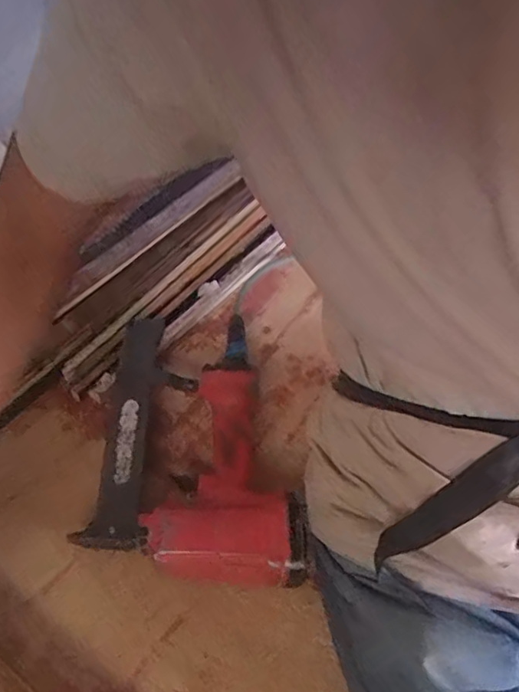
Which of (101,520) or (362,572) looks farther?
(101,520)

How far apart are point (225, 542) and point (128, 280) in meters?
0.427

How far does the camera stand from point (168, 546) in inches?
19.28

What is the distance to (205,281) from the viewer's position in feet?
2.629

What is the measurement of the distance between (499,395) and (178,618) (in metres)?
0.363

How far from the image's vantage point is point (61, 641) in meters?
0.471

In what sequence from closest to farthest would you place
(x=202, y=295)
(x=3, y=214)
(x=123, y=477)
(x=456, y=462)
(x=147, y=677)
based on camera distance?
(x=3, y=214), (x=456, y=462), (x=147, y=677), (x=123, y=477), (x=202, y=295)

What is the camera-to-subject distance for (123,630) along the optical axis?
489 millimetres

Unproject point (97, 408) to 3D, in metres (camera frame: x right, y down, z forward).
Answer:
(-0.199, 0.078, 0.641)

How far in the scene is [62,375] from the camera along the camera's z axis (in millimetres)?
673

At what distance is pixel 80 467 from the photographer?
609 mm

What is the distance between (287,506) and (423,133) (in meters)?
0.368

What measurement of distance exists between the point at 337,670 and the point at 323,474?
21.2 centimetres

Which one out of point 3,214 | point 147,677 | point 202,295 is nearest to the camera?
point 3,214

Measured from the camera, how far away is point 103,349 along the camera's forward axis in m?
0.696

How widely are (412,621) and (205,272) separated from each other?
54.9 cm

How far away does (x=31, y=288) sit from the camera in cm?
40.1

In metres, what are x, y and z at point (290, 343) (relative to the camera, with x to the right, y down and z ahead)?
(0.039, 0.003, 0.764)

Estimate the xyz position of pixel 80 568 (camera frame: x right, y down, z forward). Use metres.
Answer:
(-0.188, 0.233, 0.517)

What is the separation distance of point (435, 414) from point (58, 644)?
408 millimetres

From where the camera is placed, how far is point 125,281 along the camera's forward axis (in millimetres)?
777

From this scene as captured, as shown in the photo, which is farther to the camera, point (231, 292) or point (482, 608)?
point (231, 292)

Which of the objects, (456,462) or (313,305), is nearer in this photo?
(456,462)
